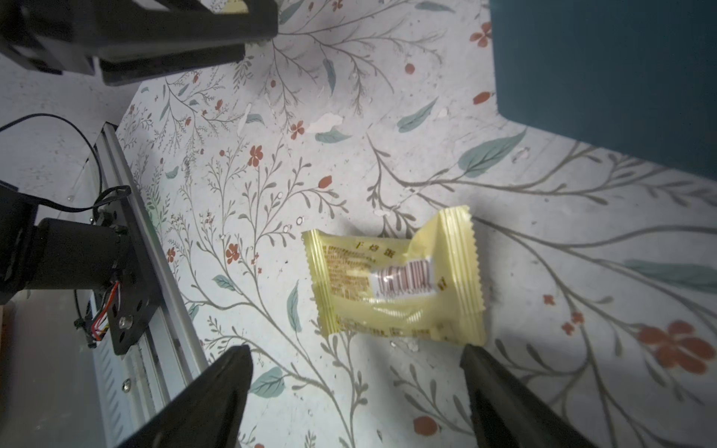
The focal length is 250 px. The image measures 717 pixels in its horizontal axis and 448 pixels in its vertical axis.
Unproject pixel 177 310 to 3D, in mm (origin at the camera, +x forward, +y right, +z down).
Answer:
(219, -156, 74)

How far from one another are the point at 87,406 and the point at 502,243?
1.339 feet

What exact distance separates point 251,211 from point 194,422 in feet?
0.50

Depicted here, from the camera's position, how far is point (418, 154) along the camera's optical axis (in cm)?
14.2

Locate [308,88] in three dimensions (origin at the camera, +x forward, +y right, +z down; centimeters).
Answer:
(20.0, -3.7, -9.7)

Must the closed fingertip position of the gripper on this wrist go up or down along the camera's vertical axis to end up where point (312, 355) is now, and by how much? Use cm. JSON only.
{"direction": "down", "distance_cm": 2.4}

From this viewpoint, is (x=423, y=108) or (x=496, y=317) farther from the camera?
(x=423, y=108)

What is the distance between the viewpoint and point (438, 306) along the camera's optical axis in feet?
0.32

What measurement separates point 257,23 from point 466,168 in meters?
0.12

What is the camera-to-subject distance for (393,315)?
10.4 cm

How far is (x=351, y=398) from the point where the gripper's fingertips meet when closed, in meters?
0.05

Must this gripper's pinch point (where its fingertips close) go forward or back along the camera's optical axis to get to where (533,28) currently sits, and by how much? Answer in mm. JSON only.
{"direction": "back", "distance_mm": 19}

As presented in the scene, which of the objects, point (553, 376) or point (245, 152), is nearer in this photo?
point (553, 376)

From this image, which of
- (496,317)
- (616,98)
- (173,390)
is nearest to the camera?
(616,98)

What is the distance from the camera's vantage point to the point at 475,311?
0.10 metres

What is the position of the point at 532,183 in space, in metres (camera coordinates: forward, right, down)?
(0.112, 0.079, -0.015)

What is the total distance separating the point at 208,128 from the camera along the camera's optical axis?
10.46 inches

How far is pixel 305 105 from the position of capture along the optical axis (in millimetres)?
197

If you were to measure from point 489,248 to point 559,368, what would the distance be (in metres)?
0.05

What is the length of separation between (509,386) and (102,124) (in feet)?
2.19

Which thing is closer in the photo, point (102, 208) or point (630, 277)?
point (630, 277)

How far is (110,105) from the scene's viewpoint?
0.45 m

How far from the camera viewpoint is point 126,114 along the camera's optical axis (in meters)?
0.41

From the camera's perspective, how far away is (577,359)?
0.304 feet

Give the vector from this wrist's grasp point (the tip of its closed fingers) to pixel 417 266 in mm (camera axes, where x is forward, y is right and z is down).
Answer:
(6, 24, -33)

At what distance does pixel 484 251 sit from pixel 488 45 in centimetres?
10.6

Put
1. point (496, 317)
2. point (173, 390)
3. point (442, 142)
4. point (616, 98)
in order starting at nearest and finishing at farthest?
point (616, 98) < point (496, 317) < point (442, 142) < point (173, 390)
